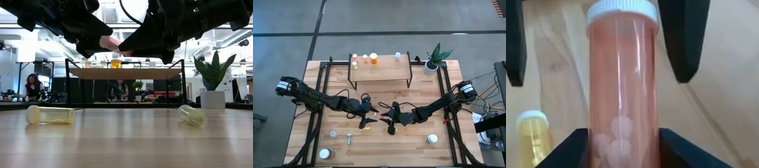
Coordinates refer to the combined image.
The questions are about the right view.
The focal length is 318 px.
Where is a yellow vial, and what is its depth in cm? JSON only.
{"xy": [531, 135], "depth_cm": 26.0}
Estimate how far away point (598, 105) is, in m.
0.097
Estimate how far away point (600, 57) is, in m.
0.100
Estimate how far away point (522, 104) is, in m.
0.310
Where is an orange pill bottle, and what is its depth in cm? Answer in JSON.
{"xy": [622, 117], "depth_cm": 9.2}
